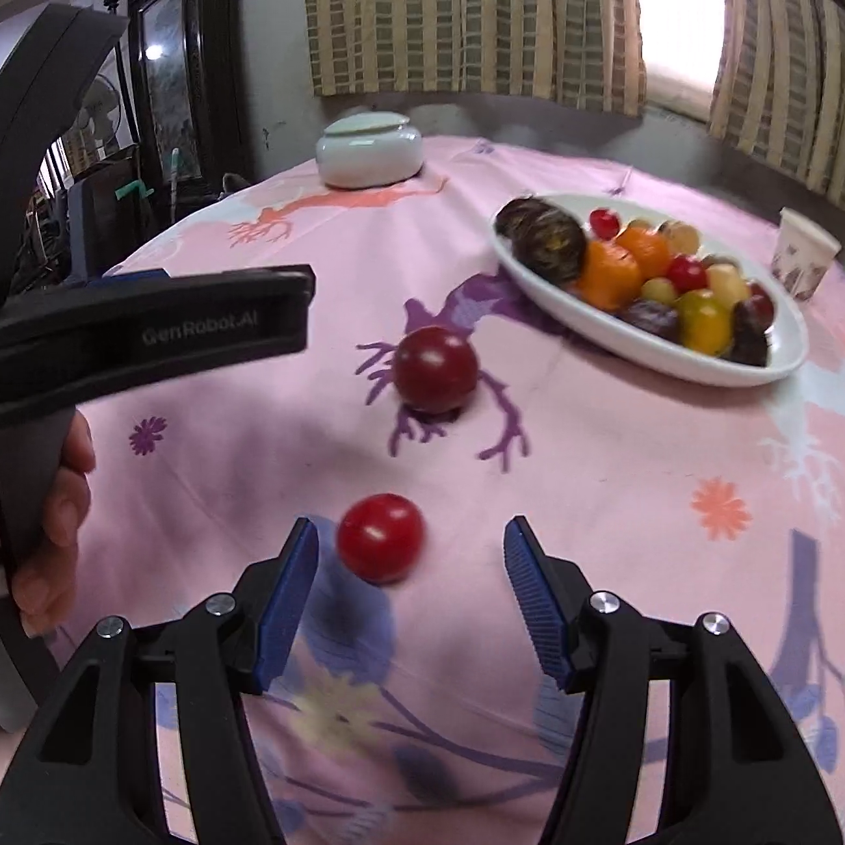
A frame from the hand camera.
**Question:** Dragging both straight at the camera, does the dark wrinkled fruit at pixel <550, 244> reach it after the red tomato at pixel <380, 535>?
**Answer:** yes

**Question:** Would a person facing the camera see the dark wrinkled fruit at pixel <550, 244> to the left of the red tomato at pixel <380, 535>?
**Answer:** yes

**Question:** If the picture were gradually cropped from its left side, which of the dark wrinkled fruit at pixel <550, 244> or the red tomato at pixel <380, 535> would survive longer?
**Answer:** the dark wrinkled fruit

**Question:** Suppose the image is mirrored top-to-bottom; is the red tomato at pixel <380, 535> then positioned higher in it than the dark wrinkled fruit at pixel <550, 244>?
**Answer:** yes

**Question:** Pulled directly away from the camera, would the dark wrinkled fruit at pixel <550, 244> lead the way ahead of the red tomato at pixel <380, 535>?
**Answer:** yes

